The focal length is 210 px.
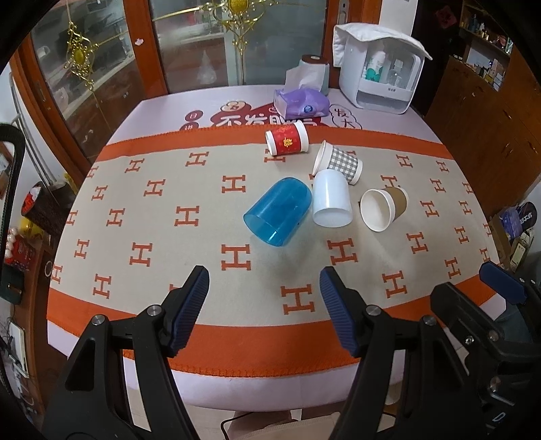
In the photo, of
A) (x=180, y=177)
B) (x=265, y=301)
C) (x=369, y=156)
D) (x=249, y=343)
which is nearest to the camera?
(x=249, y=343)

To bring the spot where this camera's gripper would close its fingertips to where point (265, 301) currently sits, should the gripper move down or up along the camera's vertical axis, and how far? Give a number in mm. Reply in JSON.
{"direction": "down", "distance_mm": 96}

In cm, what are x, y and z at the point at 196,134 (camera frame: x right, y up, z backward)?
(-18.2, 20.7, -49.8)

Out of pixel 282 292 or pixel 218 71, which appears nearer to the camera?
pixel 282 292

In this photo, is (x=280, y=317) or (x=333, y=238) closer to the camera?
(x=280, y=317)

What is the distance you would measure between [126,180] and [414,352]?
555mm

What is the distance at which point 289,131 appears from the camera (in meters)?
0.40

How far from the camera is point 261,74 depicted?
2.253 feet

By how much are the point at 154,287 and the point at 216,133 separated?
389 mm

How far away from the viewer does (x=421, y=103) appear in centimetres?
201.8

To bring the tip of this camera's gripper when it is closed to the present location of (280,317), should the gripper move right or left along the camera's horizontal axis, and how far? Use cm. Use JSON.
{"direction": "right", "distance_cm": 2.2}

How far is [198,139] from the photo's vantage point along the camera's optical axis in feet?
1.60

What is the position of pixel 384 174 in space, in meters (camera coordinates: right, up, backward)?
(0.282, 0.093, -0.429)

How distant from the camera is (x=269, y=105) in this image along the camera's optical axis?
581mm

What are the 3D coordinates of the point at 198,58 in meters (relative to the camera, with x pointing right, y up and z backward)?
(-0.251, 0.580, -0.587)

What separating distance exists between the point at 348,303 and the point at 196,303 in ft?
0.25

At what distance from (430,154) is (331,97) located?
1.295 ft

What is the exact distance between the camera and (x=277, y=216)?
31.2cm

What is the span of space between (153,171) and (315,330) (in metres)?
0.46

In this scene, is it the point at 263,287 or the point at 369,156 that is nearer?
the point at 263,287

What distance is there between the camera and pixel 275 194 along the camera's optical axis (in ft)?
1.07

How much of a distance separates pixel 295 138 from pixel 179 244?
304 millimetres

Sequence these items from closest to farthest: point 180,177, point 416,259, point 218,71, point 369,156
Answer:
point 416,259
point 180,177
point 369,156
point 218,71

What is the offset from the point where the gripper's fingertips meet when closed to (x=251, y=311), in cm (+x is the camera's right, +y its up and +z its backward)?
(-2.1, -10.8, -15.1)

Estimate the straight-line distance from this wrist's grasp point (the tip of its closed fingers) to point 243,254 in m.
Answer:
0.20

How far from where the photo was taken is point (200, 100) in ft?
2.02

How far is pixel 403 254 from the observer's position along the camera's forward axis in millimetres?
323
